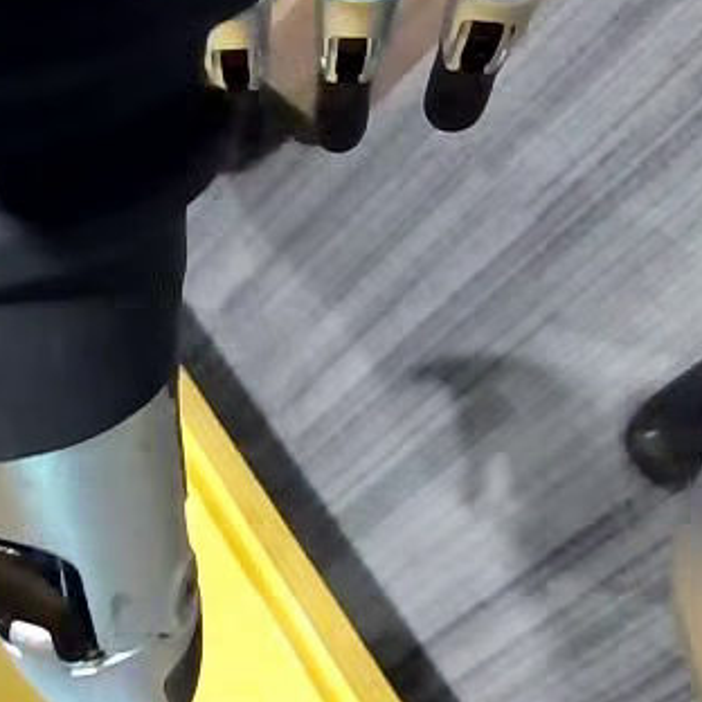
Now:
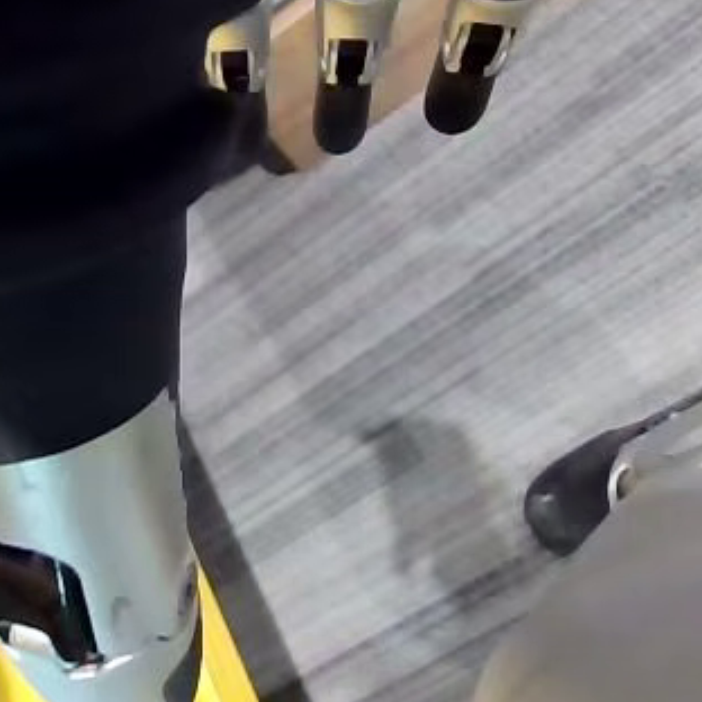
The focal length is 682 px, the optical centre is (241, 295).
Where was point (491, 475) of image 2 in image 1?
[588, 418]
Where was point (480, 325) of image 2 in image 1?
[551, 266]
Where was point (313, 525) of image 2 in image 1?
[409, 493]
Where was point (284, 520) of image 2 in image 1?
[378, 493]
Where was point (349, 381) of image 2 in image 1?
[422, 344]
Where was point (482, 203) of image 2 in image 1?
[533, 138]
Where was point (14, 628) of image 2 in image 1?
on the gripper
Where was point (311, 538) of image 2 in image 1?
[409, 507]
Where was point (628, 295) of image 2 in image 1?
out of view
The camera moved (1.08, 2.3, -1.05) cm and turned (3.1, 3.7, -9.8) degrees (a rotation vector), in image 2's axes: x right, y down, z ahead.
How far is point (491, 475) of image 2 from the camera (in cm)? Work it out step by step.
In image 1: (588, 418)
Lens distortion: small
Without the rotation = (588, 418) rotated by (-3.1, -3.7, 9.8) degrees = (510, 505)
Parallax in y = 505 - 475 = 30 px
Pixels from centre = 505 - 295 = 210 px
Depth = (focal length × move down - pixels from centre × move ahead) / parallax = (682 × 2.3 - 210 × (-1.05)) / 30 = (1568.6 - (-220.5)) / 30 = 1789.1 / 30 = 59.6 cm
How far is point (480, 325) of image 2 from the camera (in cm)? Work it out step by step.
In image 1: (551, 266)
Lens distortion: small
Without the rotation = (551, 266) rotated by (-3.1, -3.7, 9.8) degrees = (497, 351)
Parallax in y = 351 - 325 = 26 px
Pixels from centre = 351 - 295 = 56 px
Depth = (focal length × move down - pixels from centre × move ahead) / parallax = (682 × 2.3 - 56 × (-1.05)) / 26 = (1568.6 - (-58.8)) / 26 = 1627.4 / 26 = 62.6 cm
